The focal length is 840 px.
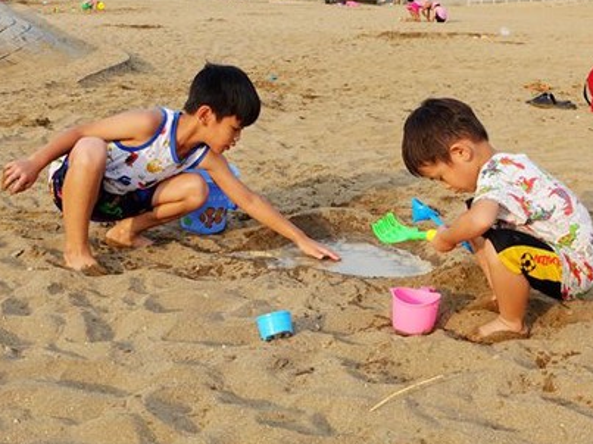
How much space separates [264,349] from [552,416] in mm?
991

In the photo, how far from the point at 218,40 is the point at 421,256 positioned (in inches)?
442

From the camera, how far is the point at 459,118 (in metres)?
3.10

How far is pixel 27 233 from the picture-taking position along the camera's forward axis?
14.0 ft

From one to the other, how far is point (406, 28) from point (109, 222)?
1450 cm

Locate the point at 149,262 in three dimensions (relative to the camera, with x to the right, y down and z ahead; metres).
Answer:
(-0.70, 0.19, 3.99)

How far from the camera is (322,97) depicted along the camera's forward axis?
876cm

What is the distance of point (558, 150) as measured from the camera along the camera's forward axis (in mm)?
6377

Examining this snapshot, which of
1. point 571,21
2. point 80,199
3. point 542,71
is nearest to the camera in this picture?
point 80,199

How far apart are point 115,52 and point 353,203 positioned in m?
6.82

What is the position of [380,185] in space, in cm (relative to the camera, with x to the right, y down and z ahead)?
(54, -23, 544)

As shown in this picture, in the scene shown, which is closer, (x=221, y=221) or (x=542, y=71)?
(x=221, y=221)

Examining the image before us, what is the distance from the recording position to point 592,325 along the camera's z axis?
321 cm

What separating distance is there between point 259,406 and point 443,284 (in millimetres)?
1415

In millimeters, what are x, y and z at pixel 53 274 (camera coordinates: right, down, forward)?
(-1052, 226, 3611)

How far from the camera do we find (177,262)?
4007mm

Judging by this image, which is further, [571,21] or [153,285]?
[571,21]

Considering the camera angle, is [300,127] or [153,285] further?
[300,127]

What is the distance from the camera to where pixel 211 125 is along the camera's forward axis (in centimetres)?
387

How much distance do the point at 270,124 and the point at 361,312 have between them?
164 inches

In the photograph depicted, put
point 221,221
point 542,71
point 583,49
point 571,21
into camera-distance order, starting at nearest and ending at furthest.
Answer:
point 221,221 → point 542,71 → point 583,49 → point 571,21

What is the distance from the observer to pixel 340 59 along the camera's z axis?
473 inches

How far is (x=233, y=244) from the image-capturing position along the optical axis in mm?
4349
